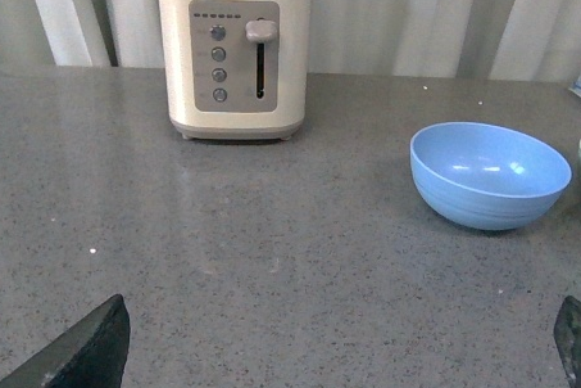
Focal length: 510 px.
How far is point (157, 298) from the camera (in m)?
0.359
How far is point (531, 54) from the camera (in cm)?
77.4
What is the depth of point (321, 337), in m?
0.335
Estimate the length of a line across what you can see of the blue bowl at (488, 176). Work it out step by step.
Real size ≈ 12.8 cm
Edge pixels: (413, 176), (571, 176)
Size in the image = 571 − 413 = 158 px
